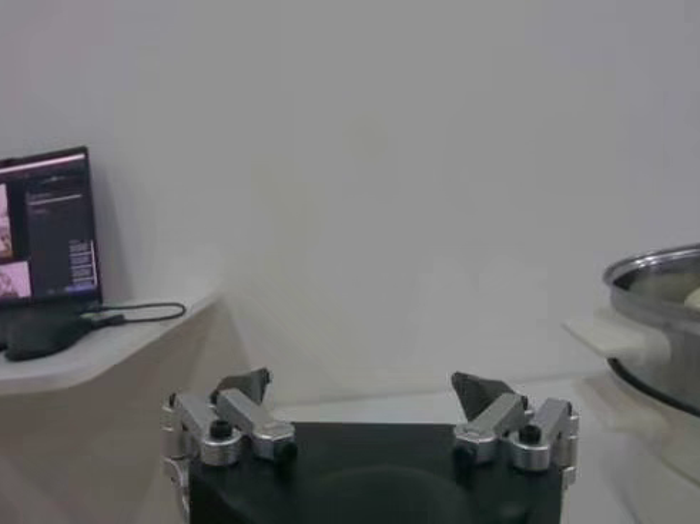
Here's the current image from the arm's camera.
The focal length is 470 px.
**Question:** Depth to point (281, 298), please. Tell me briefly.
**Answer:** Point (281, 298) sits about 0.751 metres away.

**Question:** Along the viewing direction, how far away is point (680, 175)? Tell me briefly.
**Answer:** Somewhere near 0.674 metres.

**Question:** What's the z-distance of point (297, 225) from the camera? Tell me briefly.
**Answer:** Around 0.734 metres.

